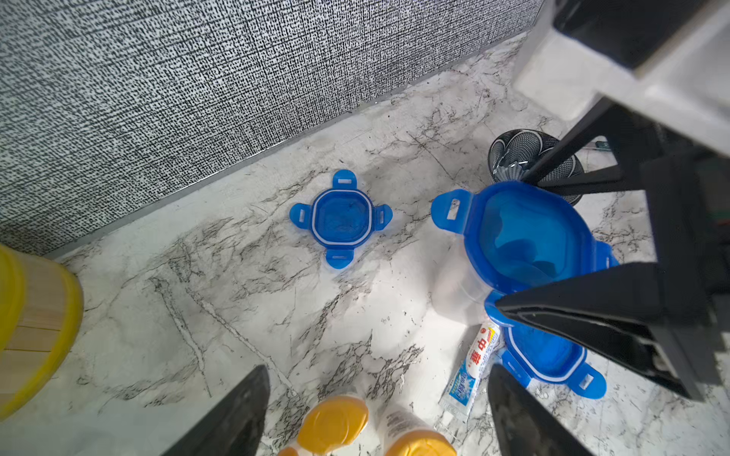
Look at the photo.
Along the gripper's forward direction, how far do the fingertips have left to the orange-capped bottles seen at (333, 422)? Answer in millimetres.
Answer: It's 21 mm.
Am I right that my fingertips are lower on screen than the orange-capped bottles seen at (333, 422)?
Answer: No.
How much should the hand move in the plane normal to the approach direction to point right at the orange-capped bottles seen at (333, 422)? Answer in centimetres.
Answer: It's 2.3 cm to the left and 6.8 cm down.
